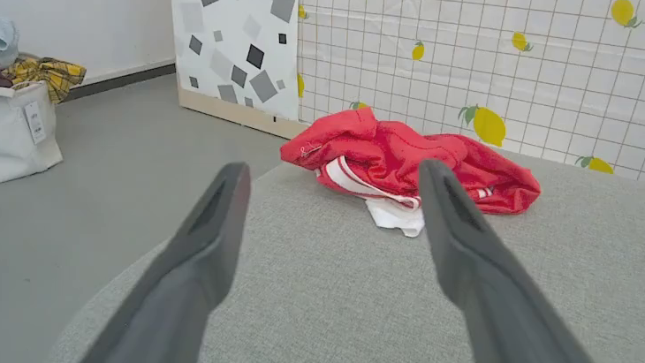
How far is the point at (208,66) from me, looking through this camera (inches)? 58.8 in
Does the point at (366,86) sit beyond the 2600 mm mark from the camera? no
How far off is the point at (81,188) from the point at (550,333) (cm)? 132.0 cm
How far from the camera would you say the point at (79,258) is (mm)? 942 mm
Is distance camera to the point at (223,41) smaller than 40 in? no
